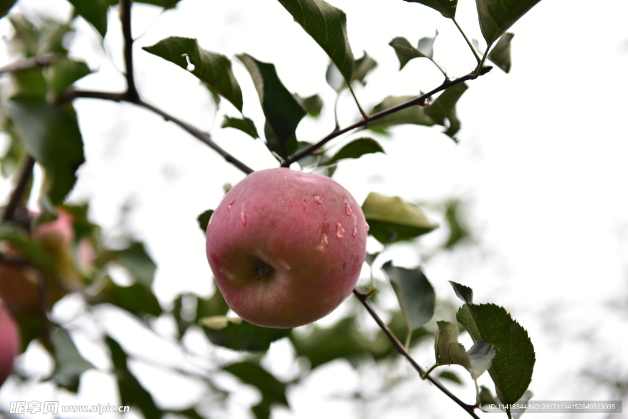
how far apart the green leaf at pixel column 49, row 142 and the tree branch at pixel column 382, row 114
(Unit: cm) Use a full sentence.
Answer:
The actual distance between the green leaf at pixel column 49, row 142 and the tree branch at pixel column 382, row 114 is close to 25.0 cm.
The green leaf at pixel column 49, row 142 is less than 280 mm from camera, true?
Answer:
nope
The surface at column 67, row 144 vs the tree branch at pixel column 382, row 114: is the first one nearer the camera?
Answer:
nope
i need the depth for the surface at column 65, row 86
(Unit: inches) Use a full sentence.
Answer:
Along the camera's viewing axis, the surface at column 65, row 86 is 17.9 in out.
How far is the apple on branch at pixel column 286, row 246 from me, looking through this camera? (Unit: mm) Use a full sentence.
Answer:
Seen from the camera, the apple on branch at pixel column 286, row 246 lies at a depth of 270 mm.
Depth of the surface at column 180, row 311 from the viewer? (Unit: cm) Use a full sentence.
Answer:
The surface at column 180, row 311 appears at a camera distance of 57.2 cm.
